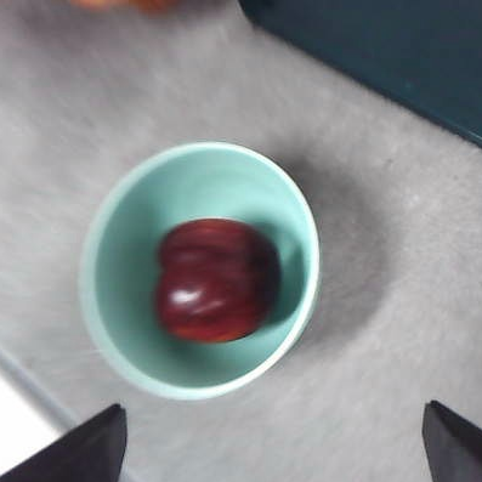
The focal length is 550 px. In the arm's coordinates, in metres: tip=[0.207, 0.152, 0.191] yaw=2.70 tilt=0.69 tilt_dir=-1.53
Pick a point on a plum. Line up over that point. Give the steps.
Plum: pixel (215, 278)
Where the gripper would land: (389, 419)
Gap right in the picture: about -0.070 m
Gap up in the picture: about 0.064 m
Picture right, in the arm's axes = (cos(yaw), sin(yaw)) = (cos(2.70), sin(2.70)) = (-0.904, 0.427)
Picture up, in the arm's axes = (-sin(yaw), cos(yaw)) = (-0.427, -0.904)
Move = gap right * picture right + gap up * picture up = -0.070 * (-0.904, 0.427) + 0.064 * (-0.427, -0.904) = (0.036, -0.088) m
Target = tip + move = (0.207, 0.152) + (0.036, -0.088) = (0.243, 0.064) m
Distance to move = sqrt(0.036^2 + (-0.088)^2) = 0.095 m
Lined up before the move (within 0.02 m)? 0.095 >= 0.02, so no
